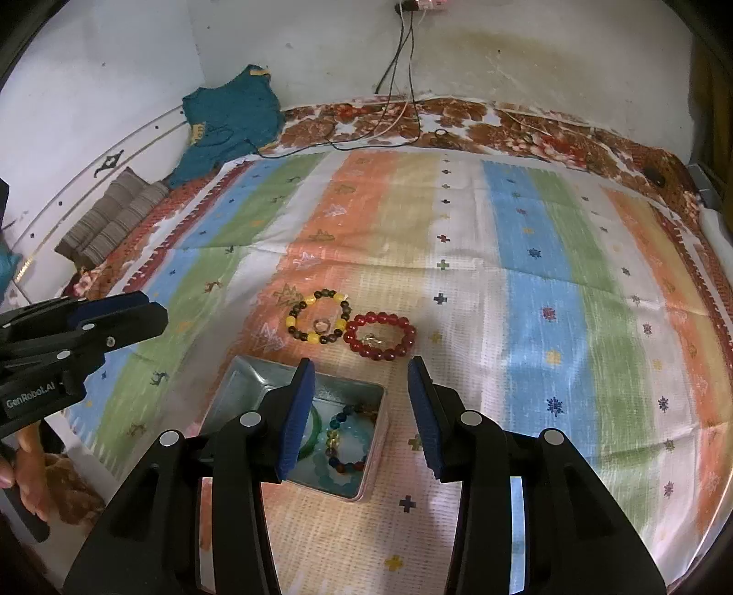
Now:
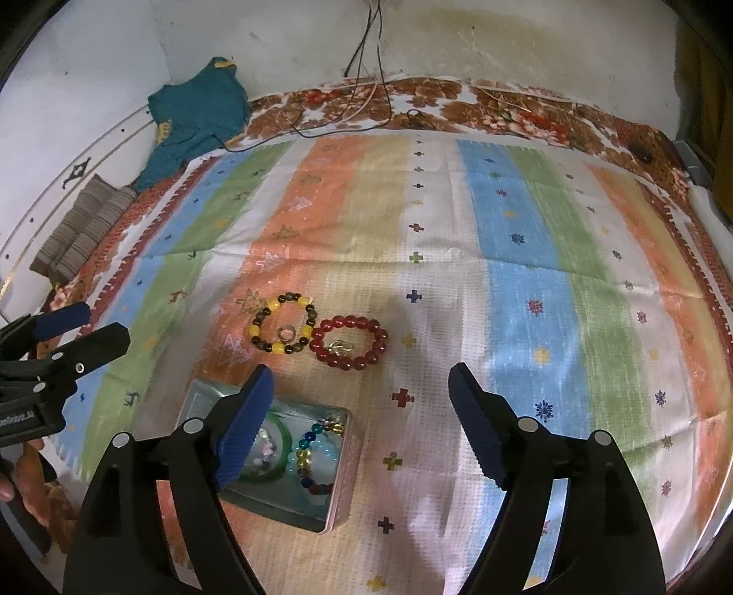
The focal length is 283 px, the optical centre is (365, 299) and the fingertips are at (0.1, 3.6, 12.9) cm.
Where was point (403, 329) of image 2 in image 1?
[430, 327]
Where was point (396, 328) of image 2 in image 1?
[424, 326]
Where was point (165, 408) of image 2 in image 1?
[195, 387]
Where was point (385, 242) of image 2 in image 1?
[415, 250]
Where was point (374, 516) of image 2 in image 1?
[396, 496]
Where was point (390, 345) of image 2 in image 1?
[418, 340]
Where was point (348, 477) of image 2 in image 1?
[376, 458]
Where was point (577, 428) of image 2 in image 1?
[584, 424]
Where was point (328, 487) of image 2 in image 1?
[356, 466]
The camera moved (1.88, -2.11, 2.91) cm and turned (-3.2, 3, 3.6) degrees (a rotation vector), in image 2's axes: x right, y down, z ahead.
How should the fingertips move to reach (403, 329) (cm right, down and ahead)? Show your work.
Match in image 1: (430, 327)
Lens distortion: small
Corrected for the turn = (430, 327) rotated by (3.2, -3, -3.6) degrees = (415, 307)
Disparity in y = 307 − 329 = -22 px
Pixels from centre = 307 − 299 = 8 px
Depth = (focal length × move down − pixels from centre × move ahead) ÷ disparity = (283 × (-2.11) − 8 × 2.91) ÷ (-22) = (-597.13 − 23.28) ÷ (-22) = -620.41 ÷ (-22) = 28.2 cm
Right of the camera ≈ 3.9 cm
Down from the camera ≈ 3.1 cm
From the fingertips = (right, down, depth) − fingertips = (3.9, 3.1, 28.2) − (0.1, 3.6, 12.9) = (3.8, -0.5, 15.3) cm
Is that point where the fingertips would close? no
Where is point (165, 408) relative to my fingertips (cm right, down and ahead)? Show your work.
Match in image 1: (195, 387)
Lens distortion: too large to triangulate
Depth ≈ 23.8 cm
Right of the camera ≈ -22.3 cm
Down from the camera ≈ 12.1 cm
From the fingertips = (right, down, depth) − fingertips = (-22.3, 12.1, 23.8) − (0.1, 3.6, 12.9) = (-22.4, 8.5, 10.9) cm
Is that point where the fingertips would close? no
